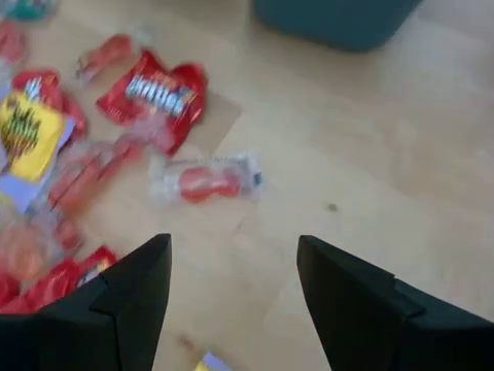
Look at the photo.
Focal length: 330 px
Suppose another picture is butted against this photo's left edge. Is the teal bin near (353, 25) nearer that shared border than the opposite edge? -> no
Dragging the teal bin near (353, 25) to the right in the image: toward the centre or away from the centre? -> away from the centre
